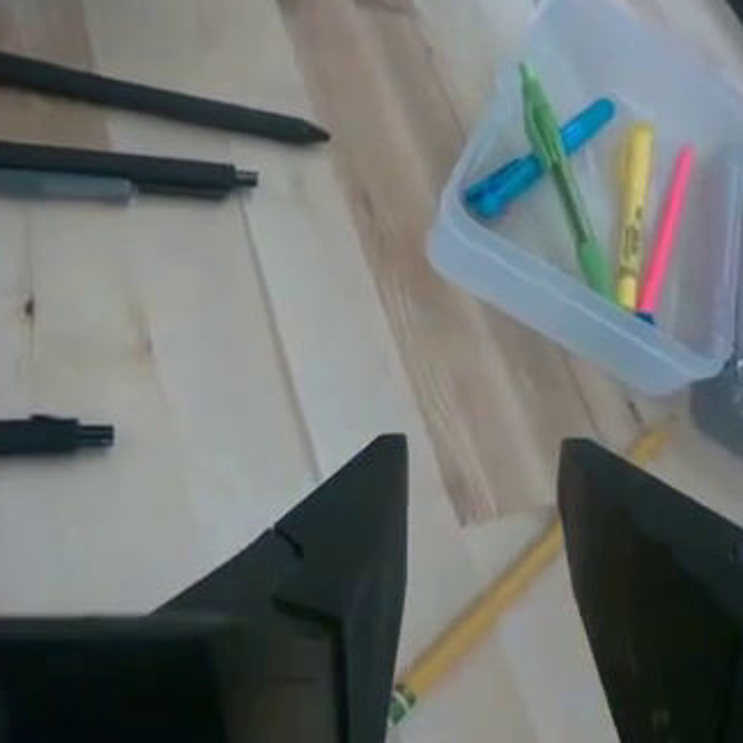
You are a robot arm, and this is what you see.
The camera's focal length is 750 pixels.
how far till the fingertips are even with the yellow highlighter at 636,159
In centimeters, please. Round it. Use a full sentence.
The fingertips would come level with the yellow highlighter at 636,159 after a forward move of 30 cm.
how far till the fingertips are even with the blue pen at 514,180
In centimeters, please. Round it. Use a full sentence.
The fingertips would come level with the blue pen at 514,180 after a forward move of 24 cm.
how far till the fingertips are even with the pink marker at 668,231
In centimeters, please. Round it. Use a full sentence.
The fingertips would come level with the pink marker at 668,231 after a forward move of 27 cm.
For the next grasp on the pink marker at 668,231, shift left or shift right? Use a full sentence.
Horizontally, the pink marker at 668,231 is offset from the gripper to the right.
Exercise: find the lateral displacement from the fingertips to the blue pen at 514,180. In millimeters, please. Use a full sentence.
The TCP must translate sideways to align with the blue pen at 514,180, by 32 mm right.
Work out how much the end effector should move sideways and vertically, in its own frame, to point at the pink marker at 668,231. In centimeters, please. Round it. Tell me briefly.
It's 12 cm right and 3 cm down.
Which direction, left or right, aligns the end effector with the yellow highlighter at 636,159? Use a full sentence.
To bring the tool in line with the yellow highlighter at 636,159, nudge it right.
